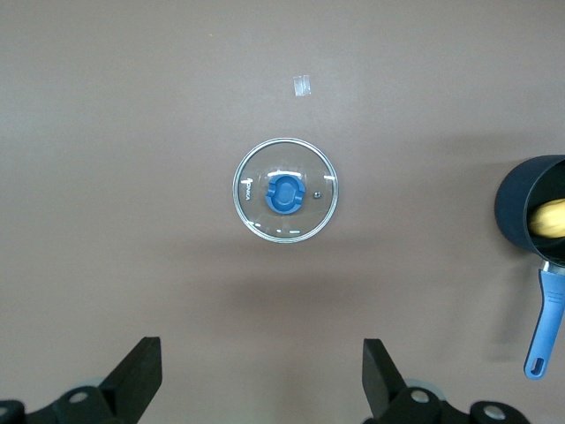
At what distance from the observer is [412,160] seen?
0.552 meters

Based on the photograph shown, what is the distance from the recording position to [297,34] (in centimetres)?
52.4

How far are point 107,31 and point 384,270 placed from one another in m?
0.589

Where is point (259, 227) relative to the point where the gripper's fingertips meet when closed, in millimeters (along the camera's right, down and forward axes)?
(-33, -43, 407)

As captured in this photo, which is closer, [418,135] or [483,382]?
[418,135]

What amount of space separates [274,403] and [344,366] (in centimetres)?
14.8

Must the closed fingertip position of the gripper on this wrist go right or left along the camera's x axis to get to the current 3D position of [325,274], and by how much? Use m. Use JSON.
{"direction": "right", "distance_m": 0.079}

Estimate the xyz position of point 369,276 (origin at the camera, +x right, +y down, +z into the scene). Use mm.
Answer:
(144, 103, 583)

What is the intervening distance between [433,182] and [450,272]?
0.519 ft

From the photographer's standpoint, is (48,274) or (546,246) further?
(48,274)

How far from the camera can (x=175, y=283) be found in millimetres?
590

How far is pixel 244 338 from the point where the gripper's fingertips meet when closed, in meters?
0.470

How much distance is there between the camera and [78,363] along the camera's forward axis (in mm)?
617

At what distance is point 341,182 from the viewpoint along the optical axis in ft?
1.835

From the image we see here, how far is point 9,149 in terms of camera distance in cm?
55.8

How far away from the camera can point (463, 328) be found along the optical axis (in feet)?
1.954

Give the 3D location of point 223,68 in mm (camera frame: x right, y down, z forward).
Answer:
(-96, -231, 534)

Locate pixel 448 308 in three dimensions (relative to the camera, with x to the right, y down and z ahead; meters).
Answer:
(0.283, 0.161, 0.591)

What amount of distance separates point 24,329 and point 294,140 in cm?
58.5

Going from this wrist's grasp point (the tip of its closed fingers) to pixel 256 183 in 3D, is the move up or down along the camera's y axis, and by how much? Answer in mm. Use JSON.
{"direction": "up", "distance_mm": 115}

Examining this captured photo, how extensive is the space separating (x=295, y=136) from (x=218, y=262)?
247 mm

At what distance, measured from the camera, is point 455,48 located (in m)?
0.524

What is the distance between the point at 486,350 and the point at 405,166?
0.360 m

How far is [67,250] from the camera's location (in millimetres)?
584
